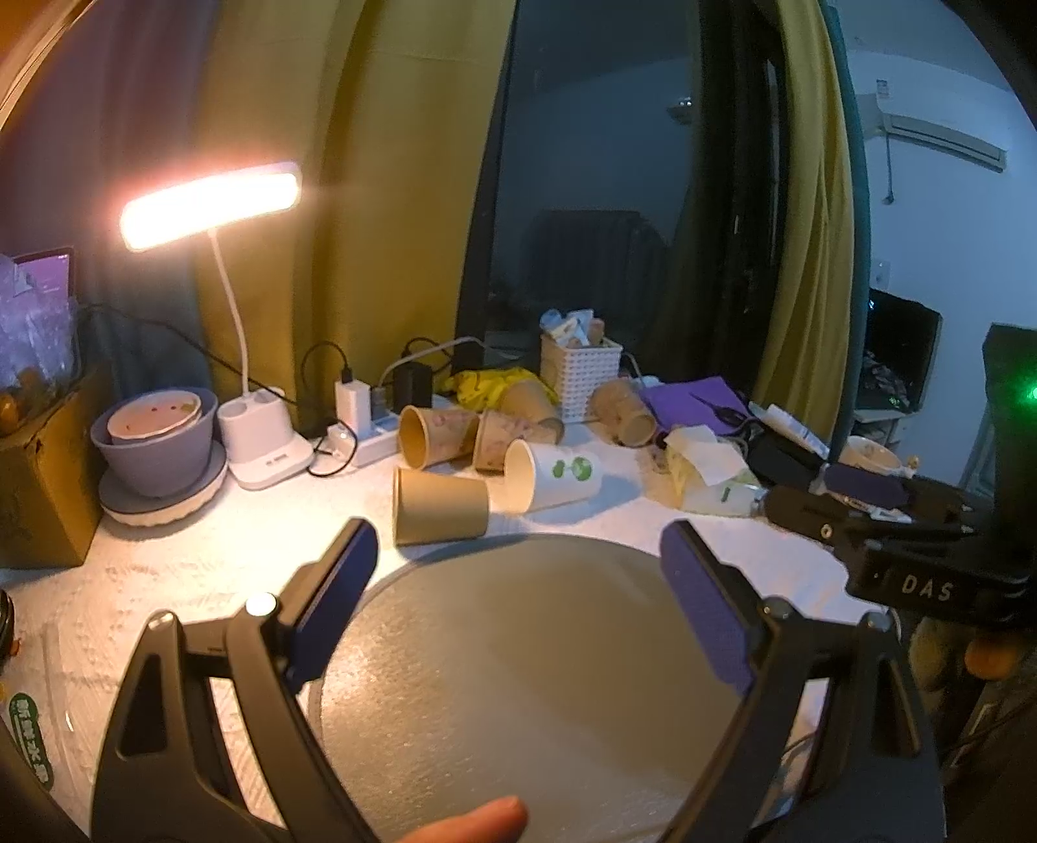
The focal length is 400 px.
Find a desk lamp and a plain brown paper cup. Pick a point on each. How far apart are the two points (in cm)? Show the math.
Desk lamp: at (267, 452), depth: about 40.4 cm
Plain brown paper cup: at (433, 508), depth: about 31.1 cm
Difference in the image plane: about 23.0 cm
Depth difference = 40.4 - 31.1 = 9.3 cm
Distance = sqrt(difference in the image plane^2 + depth difference^2) = sqrt(23.0^2 + 9.3^2) = 24.8 cm
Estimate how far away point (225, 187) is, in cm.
19.9
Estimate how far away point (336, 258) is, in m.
0.409
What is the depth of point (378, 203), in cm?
39.8
